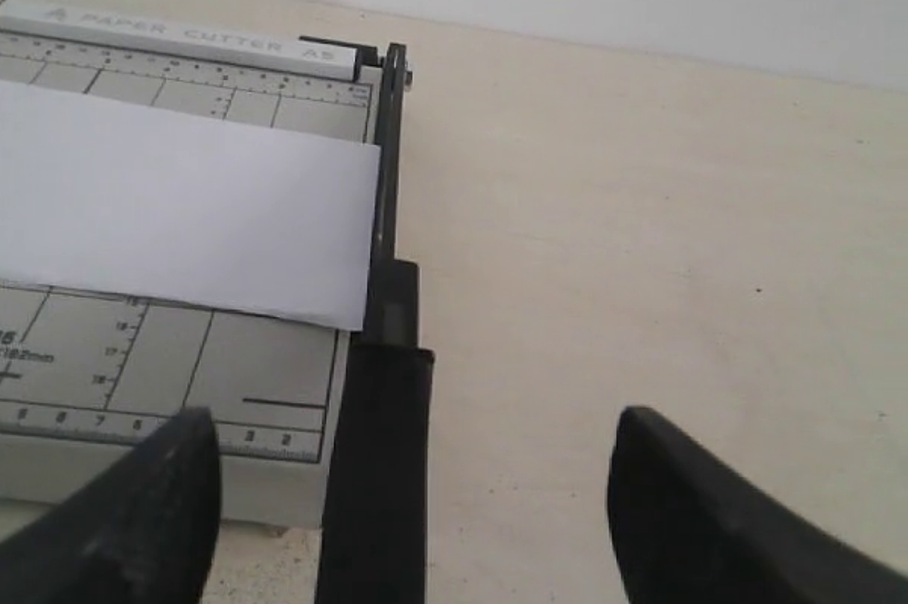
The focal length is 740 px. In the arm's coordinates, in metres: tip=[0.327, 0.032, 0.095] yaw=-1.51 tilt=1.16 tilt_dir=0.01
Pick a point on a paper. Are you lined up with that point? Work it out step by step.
Paper: pixel (80, 192)
Going straight down, the gripper lands at: (390, 578)
Gap right in the picture: about -0.112 m
Gap up in the picture: about 0.146 m
Picture right, in the arm's axes = (cos(yaw), sin(yaw)) = (cos(-1.51), sin(-1.51)) = (0.061, -0.998)
Picture up, in the arm's axes = (-sin(yaw), cos(yaw)) = (0.998, 0.061)
Move = gap right * picture right + gap up * picture up = -0.112 * (0.061, -0.998) + 0.146 * (0.998, 0.061) = (0.139, 0.121) m
New position = tip + move = (0.327, 0.032) + (0.139, 0.121) = (0.466, 0.153) m
Length of the move = sqrt(0.139^2 + 0.121^2) = 0.184 m
Lined up (within 0.02 m)? 0.184 >= 0.02, so no
